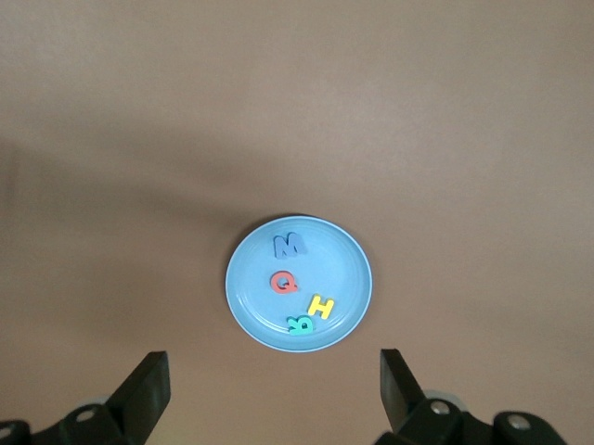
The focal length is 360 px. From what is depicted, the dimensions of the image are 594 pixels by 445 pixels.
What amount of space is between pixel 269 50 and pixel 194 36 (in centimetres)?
9.2

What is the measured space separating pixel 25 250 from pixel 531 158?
27.42 inches

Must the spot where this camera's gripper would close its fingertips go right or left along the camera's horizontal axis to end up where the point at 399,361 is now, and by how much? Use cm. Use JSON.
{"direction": "right", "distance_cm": 4.8}

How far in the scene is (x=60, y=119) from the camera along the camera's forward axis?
0.452 meters

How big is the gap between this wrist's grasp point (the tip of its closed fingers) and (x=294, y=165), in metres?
0.334

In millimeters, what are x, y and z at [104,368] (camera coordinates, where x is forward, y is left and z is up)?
(536, 293, -218)

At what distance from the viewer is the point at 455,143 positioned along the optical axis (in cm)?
46.5

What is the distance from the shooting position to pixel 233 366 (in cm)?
53.8

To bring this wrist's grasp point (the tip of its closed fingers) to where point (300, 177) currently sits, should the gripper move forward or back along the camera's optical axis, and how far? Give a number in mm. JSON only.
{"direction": "forward", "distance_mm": 309}

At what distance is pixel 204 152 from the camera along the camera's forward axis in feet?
1.523

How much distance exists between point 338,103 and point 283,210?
155 millimetres

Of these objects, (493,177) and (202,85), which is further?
(493,177)

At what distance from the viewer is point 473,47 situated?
438mm

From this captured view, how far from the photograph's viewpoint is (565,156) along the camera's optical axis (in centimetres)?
47.0

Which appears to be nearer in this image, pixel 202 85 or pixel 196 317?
pixel 202 85

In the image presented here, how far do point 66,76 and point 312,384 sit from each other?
1.766ft

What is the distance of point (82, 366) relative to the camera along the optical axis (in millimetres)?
535

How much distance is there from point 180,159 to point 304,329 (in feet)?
0.948

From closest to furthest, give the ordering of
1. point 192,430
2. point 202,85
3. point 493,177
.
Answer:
1. point 202,85
2. point 493,177
3. point 192,430

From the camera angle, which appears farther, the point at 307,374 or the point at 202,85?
the point at 307,374

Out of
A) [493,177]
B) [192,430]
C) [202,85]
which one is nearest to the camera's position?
[202,85]

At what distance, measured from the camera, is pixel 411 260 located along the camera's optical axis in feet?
1.645

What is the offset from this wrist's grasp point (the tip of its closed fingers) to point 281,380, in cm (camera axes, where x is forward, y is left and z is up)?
(38.1, 1.6, -17.9)

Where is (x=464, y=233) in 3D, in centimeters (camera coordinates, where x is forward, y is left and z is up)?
(49.3, -22.8, -1.3)

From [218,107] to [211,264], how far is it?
21.1cm

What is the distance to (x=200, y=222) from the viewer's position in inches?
19.14

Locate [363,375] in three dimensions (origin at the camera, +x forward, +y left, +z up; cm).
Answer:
(54.3, -9.8, -23.0)
